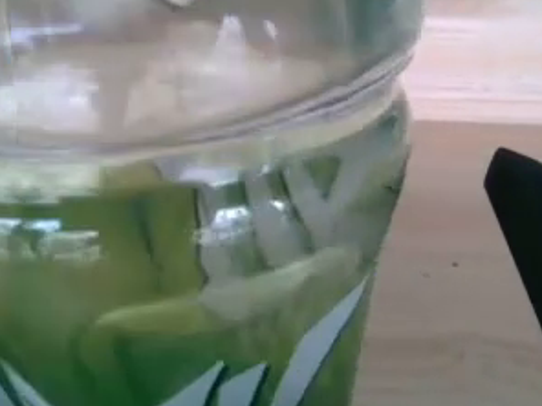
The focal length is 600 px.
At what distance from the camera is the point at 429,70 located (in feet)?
1.28

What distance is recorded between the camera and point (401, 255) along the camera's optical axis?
29.2cm

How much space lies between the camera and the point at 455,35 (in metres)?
0.38

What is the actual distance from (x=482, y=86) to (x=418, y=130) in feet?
0.15

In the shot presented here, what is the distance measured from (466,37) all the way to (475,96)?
4.1 cm

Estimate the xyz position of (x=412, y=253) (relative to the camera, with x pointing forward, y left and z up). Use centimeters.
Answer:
(29.3, -6.7, -2.4)

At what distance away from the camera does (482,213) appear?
12.74 inches

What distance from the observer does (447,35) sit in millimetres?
375

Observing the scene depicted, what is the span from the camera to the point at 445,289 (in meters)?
0.27

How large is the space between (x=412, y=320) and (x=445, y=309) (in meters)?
0.02

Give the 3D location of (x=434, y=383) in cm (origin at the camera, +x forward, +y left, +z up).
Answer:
(22.8, -6.0, -6.7)

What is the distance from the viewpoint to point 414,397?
222mm

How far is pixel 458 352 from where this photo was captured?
242mm

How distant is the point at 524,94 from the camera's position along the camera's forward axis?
0.40 meters

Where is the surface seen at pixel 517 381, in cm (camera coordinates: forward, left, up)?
(23.1, -9.0, -6.6)
